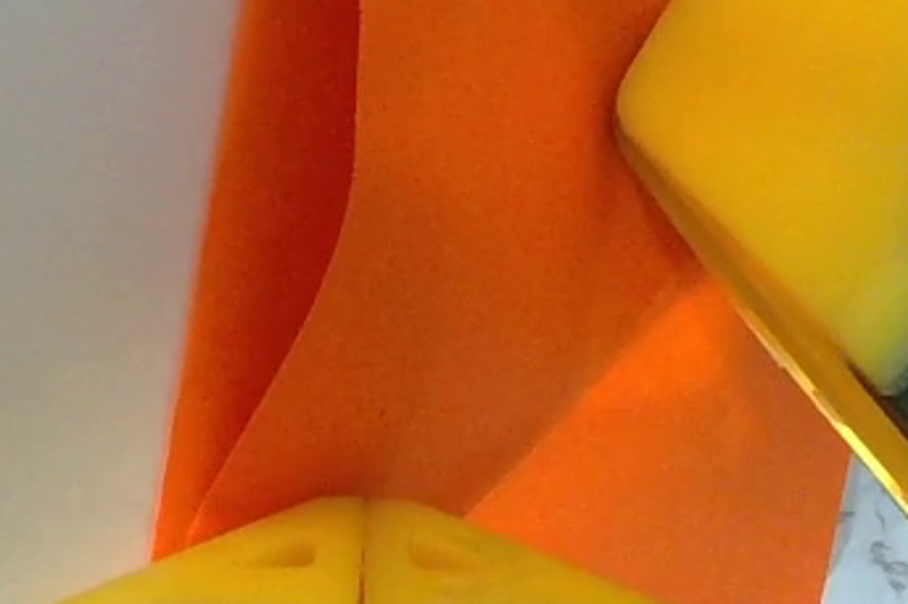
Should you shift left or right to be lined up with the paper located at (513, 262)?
Right

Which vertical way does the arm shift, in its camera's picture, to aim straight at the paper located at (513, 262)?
Up

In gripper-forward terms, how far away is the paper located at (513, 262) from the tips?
1.2 centimetres

